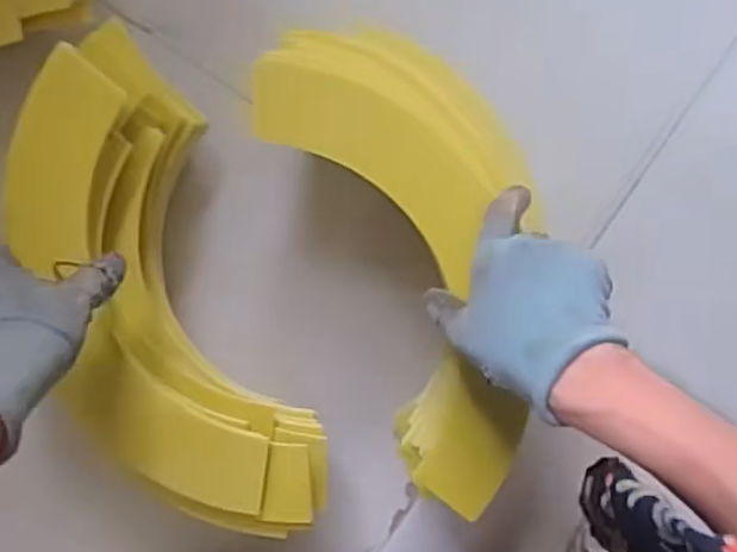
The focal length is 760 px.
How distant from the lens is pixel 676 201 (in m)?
0.63

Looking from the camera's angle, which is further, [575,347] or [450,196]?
[450,196]

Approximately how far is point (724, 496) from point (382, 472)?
1.087 feet

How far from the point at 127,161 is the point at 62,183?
1.82 inches

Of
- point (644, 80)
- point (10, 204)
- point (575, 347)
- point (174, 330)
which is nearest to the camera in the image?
point (575, 347)

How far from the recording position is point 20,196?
1.662ft

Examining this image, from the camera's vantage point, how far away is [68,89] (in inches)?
19.51

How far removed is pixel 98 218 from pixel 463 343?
0.854 ft

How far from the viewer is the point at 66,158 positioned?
0.50 m

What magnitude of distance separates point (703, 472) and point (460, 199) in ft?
0.75

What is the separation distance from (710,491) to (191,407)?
33.0 cm

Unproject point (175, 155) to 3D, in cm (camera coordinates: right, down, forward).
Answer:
(-14.6, -9.1, 57.2)

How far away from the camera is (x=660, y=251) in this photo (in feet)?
2.12

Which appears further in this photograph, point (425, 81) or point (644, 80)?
point (644, 80)

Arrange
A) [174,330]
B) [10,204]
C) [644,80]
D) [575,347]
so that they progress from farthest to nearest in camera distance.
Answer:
[644,80], [174,330], [10,204], [575,347]

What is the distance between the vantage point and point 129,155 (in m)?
0.53

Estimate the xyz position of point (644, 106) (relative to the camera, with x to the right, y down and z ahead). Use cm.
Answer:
(23.5, -14.4, 64.3)

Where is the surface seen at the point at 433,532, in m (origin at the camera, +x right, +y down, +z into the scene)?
(0.056, 0.219, 0.648)

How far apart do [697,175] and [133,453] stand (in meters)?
0.48

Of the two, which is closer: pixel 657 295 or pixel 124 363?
pixel 124 363

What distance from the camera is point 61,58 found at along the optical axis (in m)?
0.49

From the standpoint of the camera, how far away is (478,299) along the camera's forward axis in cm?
46.9

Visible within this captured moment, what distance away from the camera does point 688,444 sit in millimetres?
380
